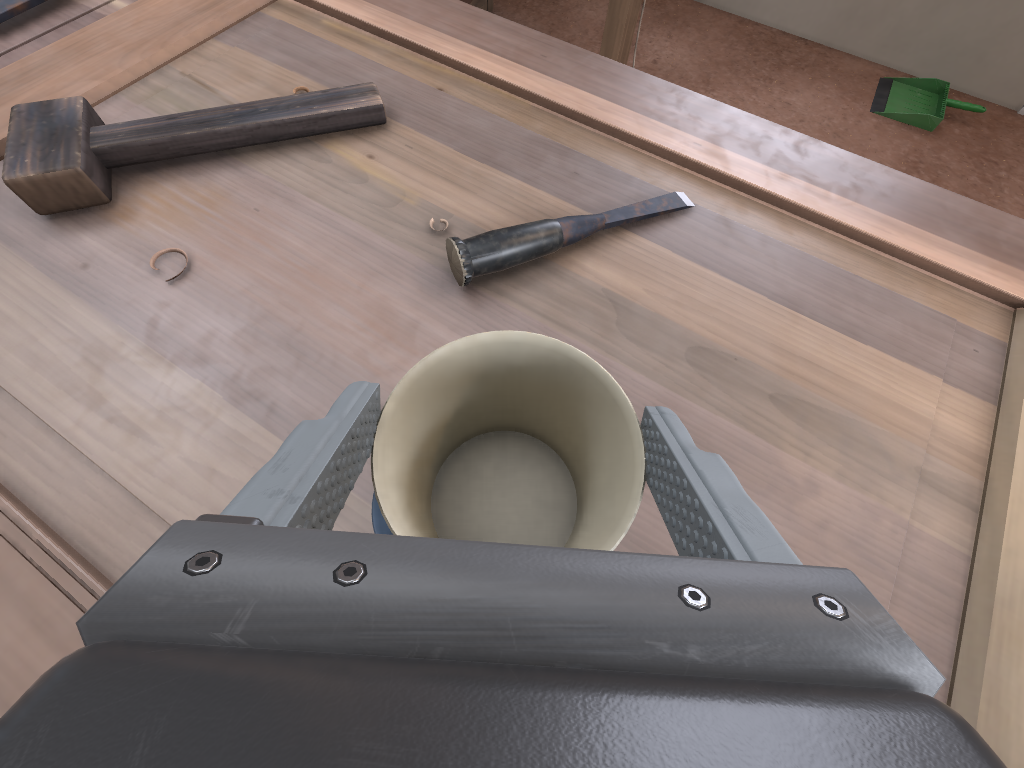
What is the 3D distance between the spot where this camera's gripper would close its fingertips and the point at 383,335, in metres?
0.26

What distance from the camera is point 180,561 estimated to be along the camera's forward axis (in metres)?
0.07

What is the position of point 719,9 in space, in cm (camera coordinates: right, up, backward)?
(87.8, 158.5, -196.4)

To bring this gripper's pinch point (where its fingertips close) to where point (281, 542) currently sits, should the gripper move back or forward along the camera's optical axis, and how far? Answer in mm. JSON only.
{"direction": "back", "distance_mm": 93}

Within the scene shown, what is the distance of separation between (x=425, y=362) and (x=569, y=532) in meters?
0.11

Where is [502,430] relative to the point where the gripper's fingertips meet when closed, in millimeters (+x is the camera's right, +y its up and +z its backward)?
(-5, -12, -77)

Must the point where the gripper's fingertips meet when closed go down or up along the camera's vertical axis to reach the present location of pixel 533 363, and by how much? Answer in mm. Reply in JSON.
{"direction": "up", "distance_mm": 21}

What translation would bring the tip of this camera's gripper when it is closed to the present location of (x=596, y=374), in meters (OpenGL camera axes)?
(0.031, 0.016, -0.007)

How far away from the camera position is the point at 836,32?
1.82m

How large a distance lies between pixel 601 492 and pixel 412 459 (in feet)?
0.26

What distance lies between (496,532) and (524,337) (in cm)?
9.8

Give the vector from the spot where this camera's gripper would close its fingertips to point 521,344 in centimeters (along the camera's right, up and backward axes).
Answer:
(0.4, 2.7, -1.4)

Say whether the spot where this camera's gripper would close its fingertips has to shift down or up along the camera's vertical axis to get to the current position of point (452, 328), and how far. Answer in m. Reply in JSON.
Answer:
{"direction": "up", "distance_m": 0.060}

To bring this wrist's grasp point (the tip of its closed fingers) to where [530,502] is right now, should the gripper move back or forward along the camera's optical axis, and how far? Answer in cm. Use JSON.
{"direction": "forward", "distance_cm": 6.1}

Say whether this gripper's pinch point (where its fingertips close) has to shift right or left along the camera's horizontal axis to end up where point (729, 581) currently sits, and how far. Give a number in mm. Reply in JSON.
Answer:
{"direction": "right", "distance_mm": 34}

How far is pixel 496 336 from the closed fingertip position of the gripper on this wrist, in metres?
0.03

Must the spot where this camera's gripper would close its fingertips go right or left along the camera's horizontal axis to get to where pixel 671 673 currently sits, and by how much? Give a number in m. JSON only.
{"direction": "right", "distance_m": 0.021}

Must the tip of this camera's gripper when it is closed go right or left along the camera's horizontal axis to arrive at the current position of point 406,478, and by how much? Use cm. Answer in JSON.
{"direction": "left", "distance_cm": 4.1}

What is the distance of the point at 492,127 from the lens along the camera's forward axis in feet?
1.70

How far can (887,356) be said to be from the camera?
1.311ft
